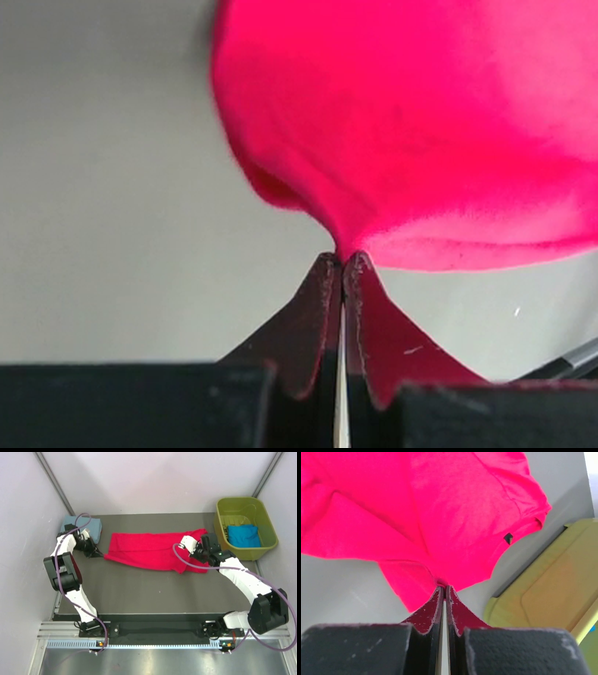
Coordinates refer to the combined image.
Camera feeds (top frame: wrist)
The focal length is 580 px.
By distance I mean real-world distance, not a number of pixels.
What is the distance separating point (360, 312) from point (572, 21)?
25.0cm

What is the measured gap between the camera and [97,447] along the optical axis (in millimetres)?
33

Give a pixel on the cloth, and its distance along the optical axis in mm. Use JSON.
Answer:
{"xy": [493, 61], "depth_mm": 263}

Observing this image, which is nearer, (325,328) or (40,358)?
(325,328)

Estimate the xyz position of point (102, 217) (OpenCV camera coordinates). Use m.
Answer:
(-0.067, -0.002, 0.201)

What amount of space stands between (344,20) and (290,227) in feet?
0.31

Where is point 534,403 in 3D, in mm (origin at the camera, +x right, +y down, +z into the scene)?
(13, 10, 32)

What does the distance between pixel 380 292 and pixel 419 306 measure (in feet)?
0.88

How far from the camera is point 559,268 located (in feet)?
1.54

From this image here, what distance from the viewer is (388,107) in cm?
24.1

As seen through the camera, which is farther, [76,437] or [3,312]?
[3,312]

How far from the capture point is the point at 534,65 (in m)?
0.28

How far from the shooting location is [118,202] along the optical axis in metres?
0.20

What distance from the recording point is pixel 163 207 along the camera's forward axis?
212mm

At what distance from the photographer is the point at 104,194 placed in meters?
0.20

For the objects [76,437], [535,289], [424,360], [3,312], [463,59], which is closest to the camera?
[76,437]

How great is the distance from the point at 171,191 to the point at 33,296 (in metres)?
0.06

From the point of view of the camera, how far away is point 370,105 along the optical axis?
0.23m
